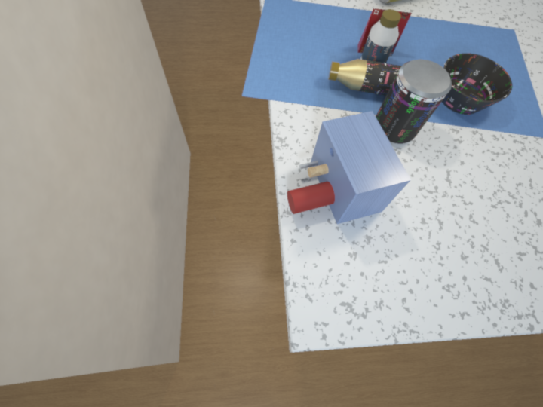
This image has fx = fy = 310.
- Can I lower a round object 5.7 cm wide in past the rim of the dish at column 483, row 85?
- yep
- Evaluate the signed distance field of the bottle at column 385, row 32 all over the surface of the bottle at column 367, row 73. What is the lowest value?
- 1.4 cm
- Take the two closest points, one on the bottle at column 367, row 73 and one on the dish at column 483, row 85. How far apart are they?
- 4.7 cm
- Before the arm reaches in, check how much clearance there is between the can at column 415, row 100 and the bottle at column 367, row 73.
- 1.9 cm
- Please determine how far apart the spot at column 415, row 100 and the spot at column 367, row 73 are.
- 12.5 cm
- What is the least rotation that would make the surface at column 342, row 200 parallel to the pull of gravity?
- 0°
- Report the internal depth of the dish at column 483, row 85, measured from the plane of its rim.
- 4.1 cm
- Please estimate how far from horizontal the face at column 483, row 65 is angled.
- 71°
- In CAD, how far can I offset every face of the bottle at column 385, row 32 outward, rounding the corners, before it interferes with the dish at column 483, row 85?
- 9.1 cm
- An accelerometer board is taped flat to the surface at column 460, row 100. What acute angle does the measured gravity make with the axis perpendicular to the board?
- 70°
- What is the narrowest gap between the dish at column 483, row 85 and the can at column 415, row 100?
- 6.1 cm
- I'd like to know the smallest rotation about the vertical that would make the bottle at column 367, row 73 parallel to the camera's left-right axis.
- 10°
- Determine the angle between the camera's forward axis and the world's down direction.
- 26°
